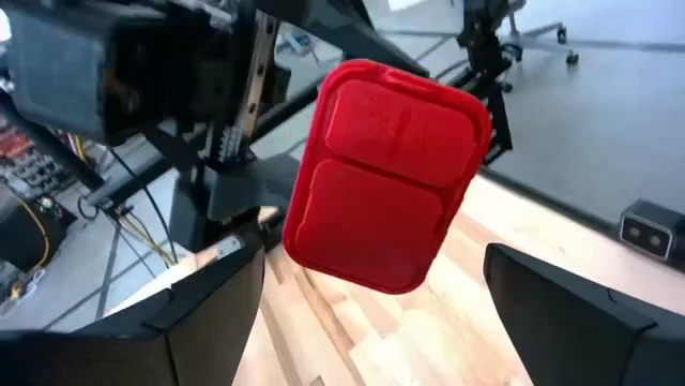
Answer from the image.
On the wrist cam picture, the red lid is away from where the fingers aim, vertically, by 4 cm up.
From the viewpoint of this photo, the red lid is 9 cm away.
